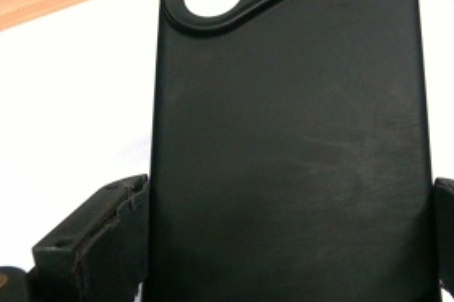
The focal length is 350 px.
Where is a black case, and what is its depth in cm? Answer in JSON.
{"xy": [292, 294], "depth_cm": 9.3}
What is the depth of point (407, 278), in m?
0.09
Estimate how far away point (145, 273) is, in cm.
9.4
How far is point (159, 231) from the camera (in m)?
0.10
